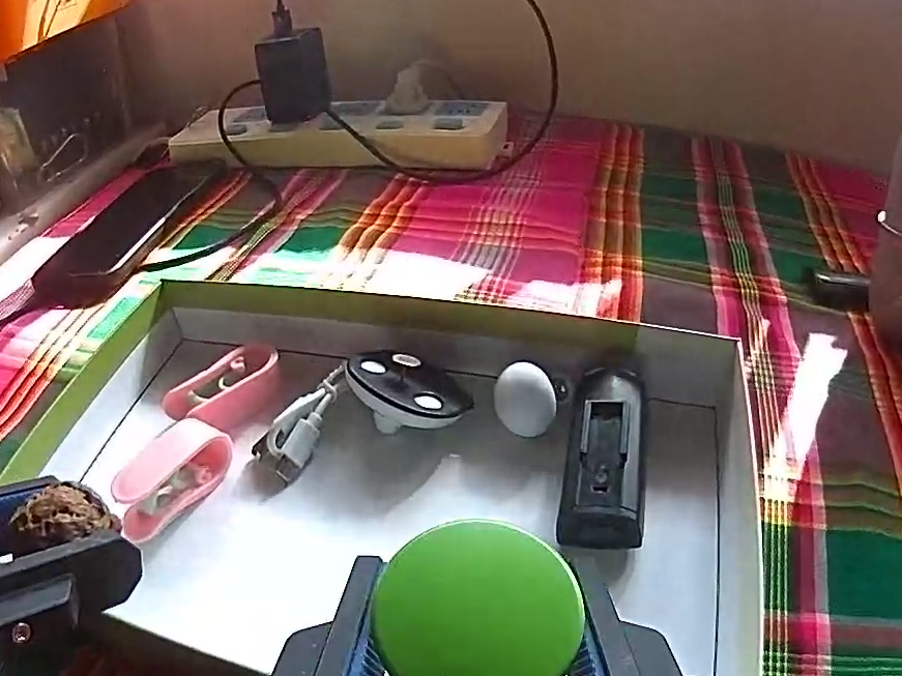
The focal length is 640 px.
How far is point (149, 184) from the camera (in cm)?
40.3
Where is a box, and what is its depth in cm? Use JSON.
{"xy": [256, 564], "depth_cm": 19.6}
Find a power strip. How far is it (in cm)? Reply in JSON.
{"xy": [452, 135], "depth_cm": 38.2}
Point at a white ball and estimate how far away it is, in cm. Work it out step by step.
Pixel: (526, 406)
Edges: (525, 362), (525, 437)
Apparent span = 437 - 362 = 75 px
True span: about 2.6 cm
Depth = focal length * true span / apparent span = 640 * 2.6 / 75 = 22.2 cm
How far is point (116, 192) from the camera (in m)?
0.431
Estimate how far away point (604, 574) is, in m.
0.189
